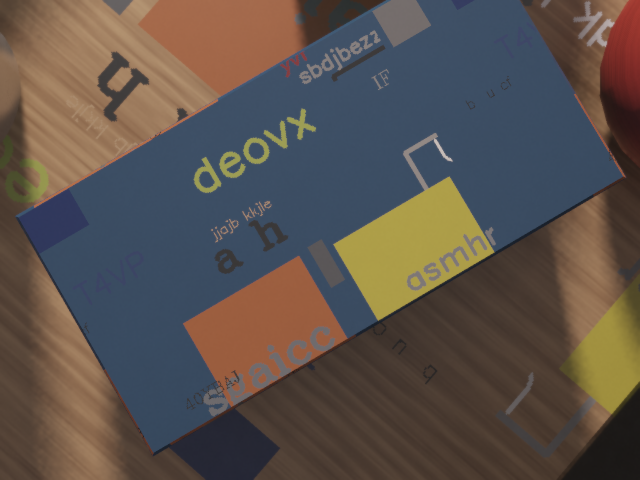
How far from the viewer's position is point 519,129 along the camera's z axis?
0.657 feet

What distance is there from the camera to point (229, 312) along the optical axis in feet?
0.652

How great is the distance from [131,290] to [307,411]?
0.095 meters

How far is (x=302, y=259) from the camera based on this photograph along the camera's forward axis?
199 mm

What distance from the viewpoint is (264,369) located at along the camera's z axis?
0.198 metres

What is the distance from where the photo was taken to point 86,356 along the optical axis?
273 mm

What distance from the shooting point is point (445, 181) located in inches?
7.86

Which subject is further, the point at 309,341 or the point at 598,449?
the point at 598,449

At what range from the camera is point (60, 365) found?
0.273 metres

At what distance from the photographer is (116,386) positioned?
0.651 feet

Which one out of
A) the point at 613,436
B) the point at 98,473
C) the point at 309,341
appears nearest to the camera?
the point at 309,341

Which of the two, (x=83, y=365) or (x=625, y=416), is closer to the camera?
(x=83, y=365)

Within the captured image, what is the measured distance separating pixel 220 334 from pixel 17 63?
0.450 feet

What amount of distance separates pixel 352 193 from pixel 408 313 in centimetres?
8.5

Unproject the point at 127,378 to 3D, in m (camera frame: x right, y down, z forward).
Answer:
(-0.046, 0.033, 0.198)

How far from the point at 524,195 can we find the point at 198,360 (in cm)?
8.8

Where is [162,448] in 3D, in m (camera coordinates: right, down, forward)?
(-0.038, 0.050, 0.198)
